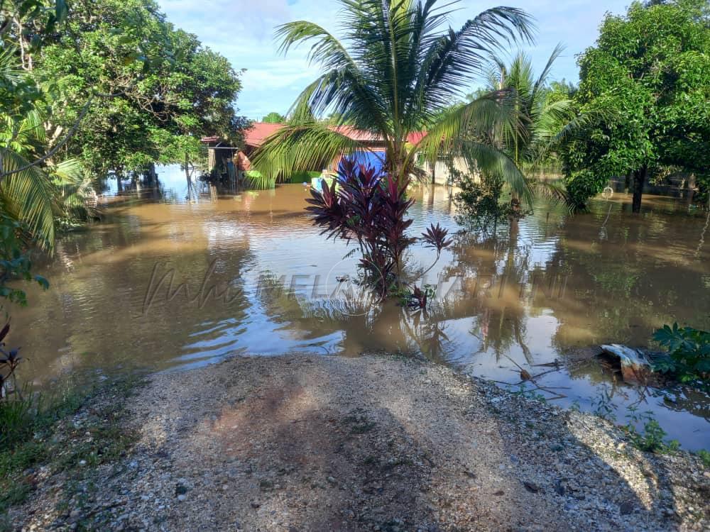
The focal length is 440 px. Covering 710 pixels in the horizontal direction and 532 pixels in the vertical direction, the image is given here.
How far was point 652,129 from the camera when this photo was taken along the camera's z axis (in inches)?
512

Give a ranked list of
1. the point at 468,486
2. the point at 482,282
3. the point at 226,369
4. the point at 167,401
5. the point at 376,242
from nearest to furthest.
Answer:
the point at 468,486, the point at 167,401, the point at 226,369, the point at 376,242, the point at 482,282

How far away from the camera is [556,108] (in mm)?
12109

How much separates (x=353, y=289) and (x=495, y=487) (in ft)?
17.9

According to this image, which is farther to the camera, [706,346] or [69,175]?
[69,175]

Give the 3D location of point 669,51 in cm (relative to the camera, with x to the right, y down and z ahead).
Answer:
(898, -614, 1258)

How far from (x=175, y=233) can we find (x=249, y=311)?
24.7 feet

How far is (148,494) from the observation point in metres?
2.86

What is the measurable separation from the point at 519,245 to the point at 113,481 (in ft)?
35.3

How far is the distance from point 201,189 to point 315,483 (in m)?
25.4

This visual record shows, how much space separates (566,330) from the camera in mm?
6238

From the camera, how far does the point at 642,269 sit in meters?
9.14

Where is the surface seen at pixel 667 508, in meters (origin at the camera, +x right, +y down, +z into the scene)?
(1.97, 1.53, 2.78)

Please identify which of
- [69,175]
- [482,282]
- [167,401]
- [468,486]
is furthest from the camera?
[69,175]

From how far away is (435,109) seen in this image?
7250 mm

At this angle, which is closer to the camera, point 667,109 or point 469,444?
point 469,444

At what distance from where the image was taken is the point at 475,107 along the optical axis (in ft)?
20.8

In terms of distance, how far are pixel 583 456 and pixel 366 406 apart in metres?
1.77

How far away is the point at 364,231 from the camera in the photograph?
6.63 meters

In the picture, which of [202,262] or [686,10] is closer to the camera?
[202,262]

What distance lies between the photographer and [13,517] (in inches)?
106

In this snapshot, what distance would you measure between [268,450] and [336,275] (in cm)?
577

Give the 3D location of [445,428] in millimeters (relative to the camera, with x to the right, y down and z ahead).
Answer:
(750, 1345, 3646)
